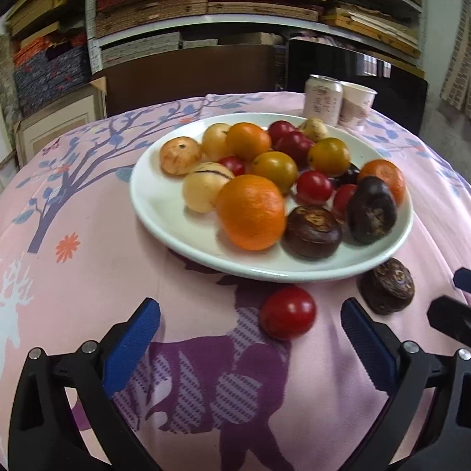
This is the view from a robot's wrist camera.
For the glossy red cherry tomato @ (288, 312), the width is 1.2 inches.
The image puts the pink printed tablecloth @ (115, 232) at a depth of 6.6 inches.
